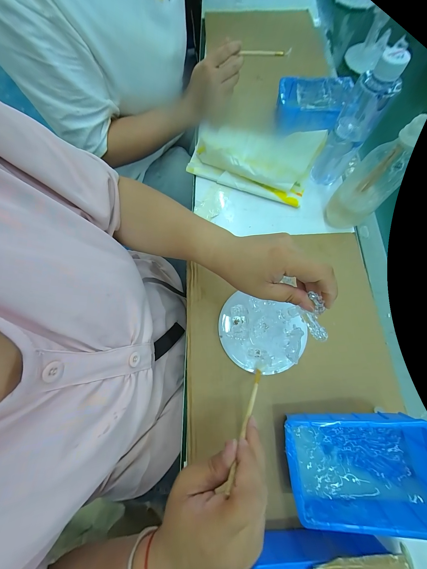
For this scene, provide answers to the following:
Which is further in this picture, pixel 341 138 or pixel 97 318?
pixel 341 138

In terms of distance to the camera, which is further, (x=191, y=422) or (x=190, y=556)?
(x=191, y=422)

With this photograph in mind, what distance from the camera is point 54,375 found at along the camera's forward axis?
0.157m

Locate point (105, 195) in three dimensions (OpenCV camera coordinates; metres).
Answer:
(-0.122, -0.101, 0.234)

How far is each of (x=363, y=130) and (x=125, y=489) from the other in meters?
0.665

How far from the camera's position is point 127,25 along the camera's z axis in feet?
1.516

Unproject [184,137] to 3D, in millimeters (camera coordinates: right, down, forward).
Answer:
(-75, -385, 545)

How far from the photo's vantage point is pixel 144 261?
0.445m

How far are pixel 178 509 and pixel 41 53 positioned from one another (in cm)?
57.5

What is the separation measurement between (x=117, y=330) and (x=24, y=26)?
42.6 centimetres

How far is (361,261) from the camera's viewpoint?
0.344 m

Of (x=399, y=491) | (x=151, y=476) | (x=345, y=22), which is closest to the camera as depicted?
(x=399, y=491)

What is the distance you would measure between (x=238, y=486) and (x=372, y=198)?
1.232 feet

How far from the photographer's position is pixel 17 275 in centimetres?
14.5

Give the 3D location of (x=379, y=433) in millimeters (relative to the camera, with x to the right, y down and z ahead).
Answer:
(201, 181, 252)

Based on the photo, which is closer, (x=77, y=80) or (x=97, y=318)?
(x=97, y=318)

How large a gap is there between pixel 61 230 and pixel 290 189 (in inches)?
14.29

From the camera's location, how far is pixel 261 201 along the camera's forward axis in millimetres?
394

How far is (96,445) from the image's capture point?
17.4 centimetres

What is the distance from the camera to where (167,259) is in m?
0.471

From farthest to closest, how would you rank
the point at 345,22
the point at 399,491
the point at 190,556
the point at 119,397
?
1. the point at 345,22
2. the point at 399,491
3. the point at 119,397
4. the point at 190,556

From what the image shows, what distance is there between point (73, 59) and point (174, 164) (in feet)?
0.893

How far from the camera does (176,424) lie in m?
0.320
